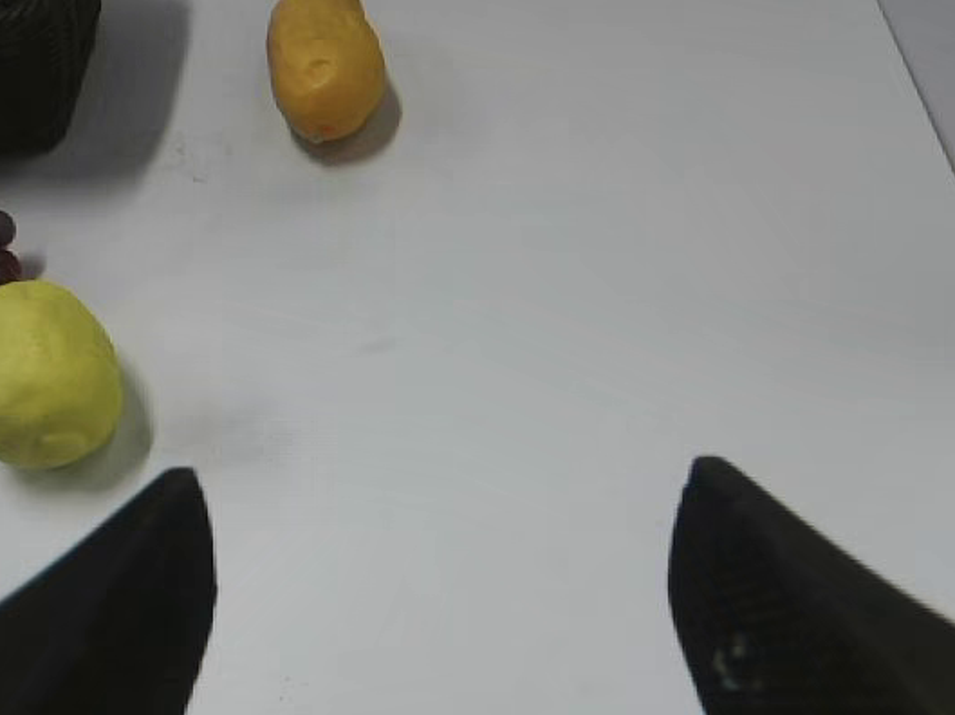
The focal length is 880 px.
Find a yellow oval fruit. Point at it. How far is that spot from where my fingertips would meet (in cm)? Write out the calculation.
Where the fingertips would meet: pixel (448, 539), depth ≈ 12.1 cm
Yellow oval fruit: pixel (327, 62), depth ≈ 46.6 cm
Forward = object depth − fingertip depth = 46.6 − 12.1 = 34.5 cm
Right of the fingertips ≈ -6.7 cm
Down from the fingertips ≈ -17.8 cm
Straight-line distance = √(forward² + right² + down²) = √(34.5² + (-6.7)² + (-17.8)²) = 39.4 cm
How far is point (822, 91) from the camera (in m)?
0.52
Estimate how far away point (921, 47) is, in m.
0.54
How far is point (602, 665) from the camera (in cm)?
32.7
